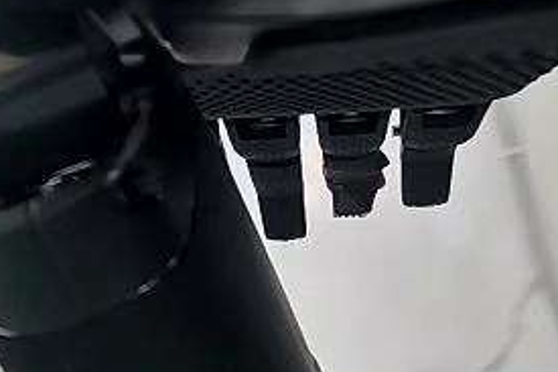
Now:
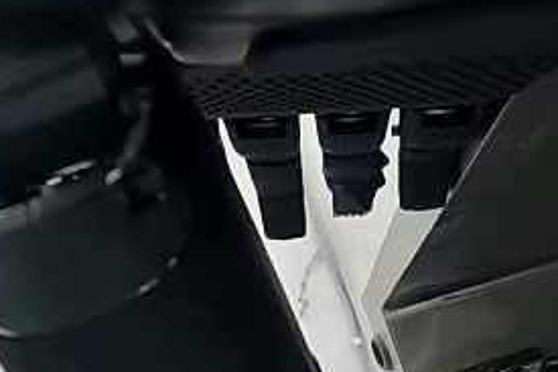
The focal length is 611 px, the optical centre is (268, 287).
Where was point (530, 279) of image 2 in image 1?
out of view
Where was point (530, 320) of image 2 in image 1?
out of view
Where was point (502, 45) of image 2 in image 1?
on the gripper
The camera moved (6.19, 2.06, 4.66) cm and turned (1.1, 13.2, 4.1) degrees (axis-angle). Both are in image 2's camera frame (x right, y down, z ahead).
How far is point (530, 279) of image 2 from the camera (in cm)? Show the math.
Same point in image 1: out of view, so can't triangulate
Depth ≈ 35.3 cm
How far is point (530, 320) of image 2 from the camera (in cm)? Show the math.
Same point in image 1: out of view, so can't triangulate
Depth ≈ 35.7 cm
